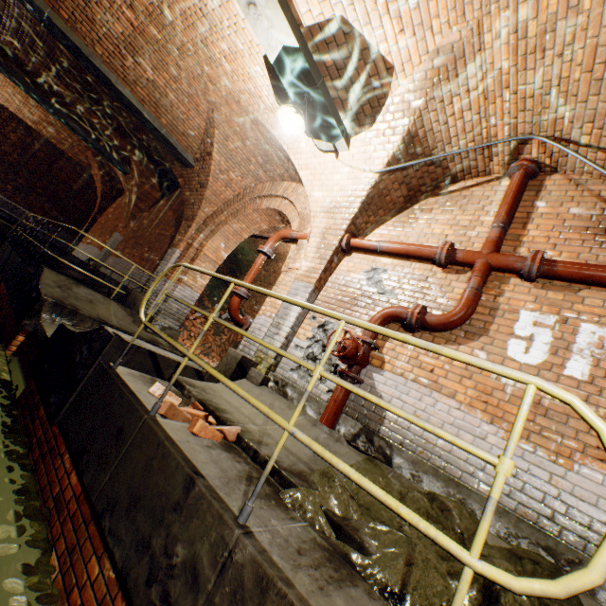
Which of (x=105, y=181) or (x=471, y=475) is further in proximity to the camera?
(x=105, y=181)

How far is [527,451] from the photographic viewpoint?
289cm

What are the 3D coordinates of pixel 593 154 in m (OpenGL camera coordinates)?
(3.39, 1.73, -3.54)

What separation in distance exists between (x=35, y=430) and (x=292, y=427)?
338cm

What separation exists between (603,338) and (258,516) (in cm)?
356

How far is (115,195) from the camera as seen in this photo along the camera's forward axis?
47.9 feet

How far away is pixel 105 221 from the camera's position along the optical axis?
14141 millimetres

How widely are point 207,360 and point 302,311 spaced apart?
5432 millimetres

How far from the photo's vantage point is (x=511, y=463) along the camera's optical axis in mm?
1205

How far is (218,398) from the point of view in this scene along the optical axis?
3.77 m

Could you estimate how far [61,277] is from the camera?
6418mm

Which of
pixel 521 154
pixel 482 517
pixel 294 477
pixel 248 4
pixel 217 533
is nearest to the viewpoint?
pixel 482 517

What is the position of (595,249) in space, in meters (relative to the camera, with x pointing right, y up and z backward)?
(3.26, 0.60, -3.38)

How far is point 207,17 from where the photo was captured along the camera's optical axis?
442cm

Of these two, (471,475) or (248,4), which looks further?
(248,4)

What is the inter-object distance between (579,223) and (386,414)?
3.22m

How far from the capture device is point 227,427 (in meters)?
2.90

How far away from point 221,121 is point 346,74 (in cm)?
359

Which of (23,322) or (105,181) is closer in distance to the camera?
(23,322)

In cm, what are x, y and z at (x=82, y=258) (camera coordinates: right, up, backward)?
(-962, 197, -1324)

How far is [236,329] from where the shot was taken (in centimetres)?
243

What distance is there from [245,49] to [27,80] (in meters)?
8.87

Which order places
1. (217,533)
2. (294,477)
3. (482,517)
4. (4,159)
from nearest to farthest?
(482,517)
(217,533)
(294,477)
(4,159)
